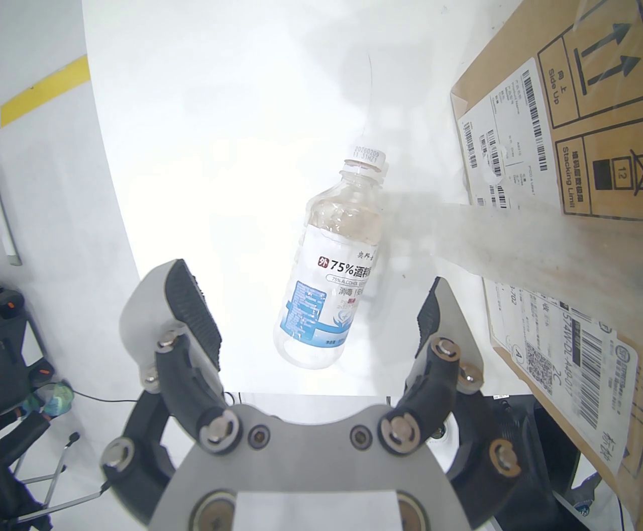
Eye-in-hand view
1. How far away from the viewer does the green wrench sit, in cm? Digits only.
Can't see any green wrench
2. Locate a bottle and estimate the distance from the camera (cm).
(331,262), 17.1 cm
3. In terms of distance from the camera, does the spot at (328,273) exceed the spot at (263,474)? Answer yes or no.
Yes
